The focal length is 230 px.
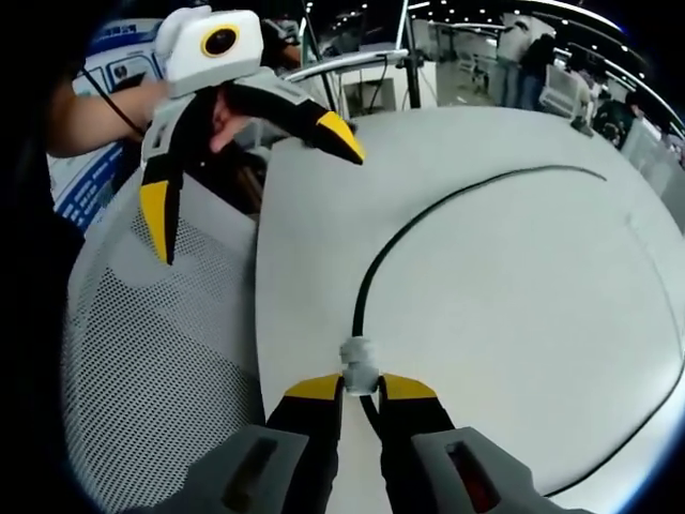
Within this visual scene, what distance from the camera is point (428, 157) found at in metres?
0.28

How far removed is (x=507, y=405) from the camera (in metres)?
0.11

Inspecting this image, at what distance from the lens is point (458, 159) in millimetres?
276

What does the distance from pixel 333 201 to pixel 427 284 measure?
0.487 feet

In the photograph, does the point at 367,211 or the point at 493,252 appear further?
the point at 367,211

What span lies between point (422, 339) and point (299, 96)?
0.691ft

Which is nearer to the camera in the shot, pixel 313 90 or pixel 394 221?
pixel 394 221

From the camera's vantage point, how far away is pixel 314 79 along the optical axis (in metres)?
1.15

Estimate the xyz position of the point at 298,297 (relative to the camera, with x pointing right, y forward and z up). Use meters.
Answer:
(-0.049, 0.195, -0.028)

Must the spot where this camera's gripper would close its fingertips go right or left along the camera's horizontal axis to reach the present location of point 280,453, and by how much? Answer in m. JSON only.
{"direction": "left", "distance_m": 0.024}

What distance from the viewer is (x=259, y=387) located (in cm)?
17.8

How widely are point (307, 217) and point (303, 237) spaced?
0.03 m

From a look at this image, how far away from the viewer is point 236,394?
0.524ft

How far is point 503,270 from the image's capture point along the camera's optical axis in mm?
171

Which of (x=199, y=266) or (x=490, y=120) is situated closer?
(x=199, y=266)

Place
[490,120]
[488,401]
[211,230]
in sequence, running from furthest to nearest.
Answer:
[490,120], [211,230], [488,401]

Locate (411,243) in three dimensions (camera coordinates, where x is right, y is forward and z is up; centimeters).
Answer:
(5.5, 20.5, 2.1)

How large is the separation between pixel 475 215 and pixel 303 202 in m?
0.20

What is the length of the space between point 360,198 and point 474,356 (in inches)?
7.96

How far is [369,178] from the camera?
276 millimetres

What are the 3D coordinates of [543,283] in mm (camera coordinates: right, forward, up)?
(175, 154, -16)

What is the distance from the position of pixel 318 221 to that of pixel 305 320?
11.5cm

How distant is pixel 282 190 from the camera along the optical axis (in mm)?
301

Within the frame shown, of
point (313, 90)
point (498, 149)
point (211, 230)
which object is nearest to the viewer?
point (211, 230)

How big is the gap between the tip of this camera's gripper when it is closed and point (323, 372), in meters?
0.04

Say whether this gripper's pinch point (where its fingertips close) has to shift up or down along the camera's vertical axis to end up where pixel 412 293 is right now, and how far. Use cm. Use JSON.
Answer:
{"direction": "up", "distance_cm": 3.9}

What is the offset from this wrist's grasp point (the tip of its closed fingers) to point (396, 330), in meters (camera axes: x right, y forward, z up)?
(0.029, 0.038, 0.014)
